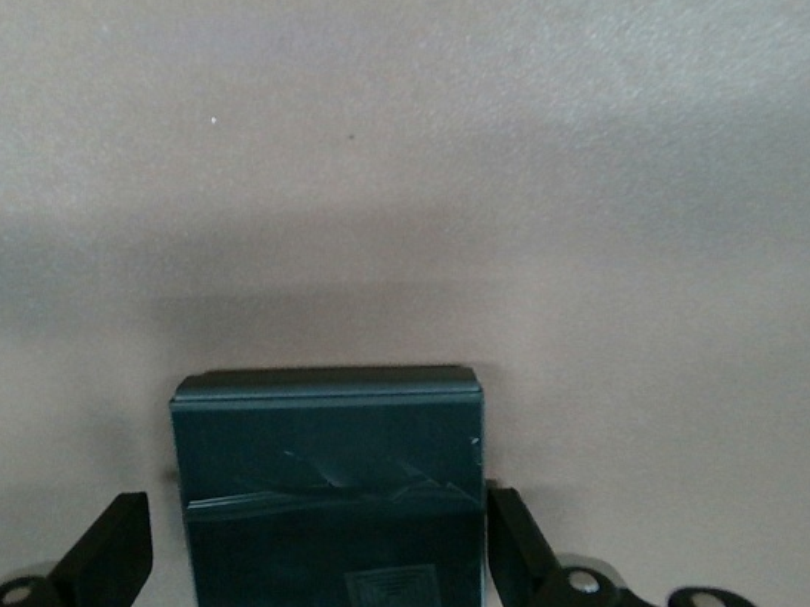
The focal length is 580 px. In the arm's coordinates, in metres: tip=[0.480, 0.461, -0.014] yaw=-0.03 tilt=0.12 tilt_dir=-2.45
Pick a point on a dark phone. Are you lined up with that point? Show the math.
Dark phone: pixel (332, 505)
Spot straight below the gripper: (319, 501)
Offset right in the picture ≈ 0.007 m
Offset up in the picture ≈ 0.017 m
Picture right, in the arm's axes = (cos(yaw), sin(yaw)) = (cos(-0.03), sin(-0.03)) = (1.000, -0.030)
Picture up, in the arm's axes = (-sin(yaw), cos(yaw)) = (0.030, 1.000)
Move = offset right * picture right + offset up * picture up = 0.007 * (1.000, -0.030) + 0.017 * (0.030, 1.000) = (0.008, 0.017) m
New position = tip + move = (0.480, 0.461) + (0.008, 0.017) = (0.488, 0.478) m
Distance to move = sqrt(0.008^2 + 0.017^2) = 0.019 m
Lined up (within 0.02 m)? 0.019 < 0.02, so yes
